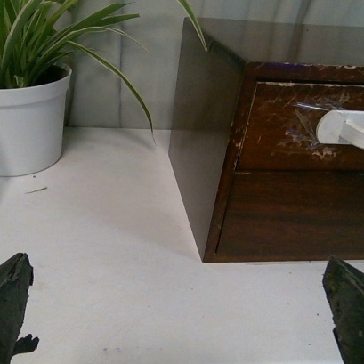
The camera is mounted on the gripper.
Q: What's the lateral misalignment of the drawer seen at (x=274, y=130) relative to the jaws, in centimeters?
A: For the drawer seen at (x=274, y=130): 10.1 centimeters to the right.
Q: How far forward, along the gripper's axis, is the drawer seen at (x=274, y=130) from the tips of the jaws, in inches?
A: 8.1 inches along the approach axis.
